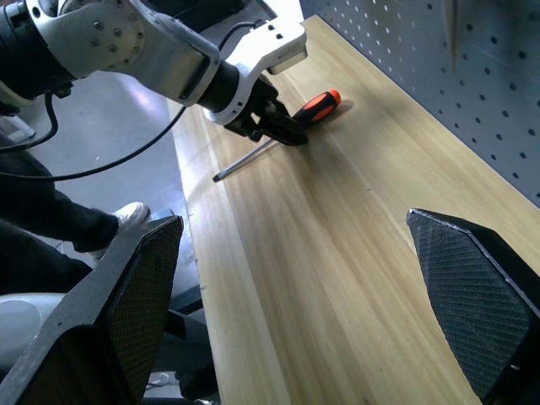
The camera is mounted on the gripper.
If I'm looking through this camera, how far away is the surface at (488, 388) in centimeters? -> 6.8cm
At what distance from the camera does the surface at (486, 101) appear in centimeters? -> 26.1cm
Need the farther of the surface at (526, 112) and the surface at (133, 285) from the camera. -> the surface at (526, 112)
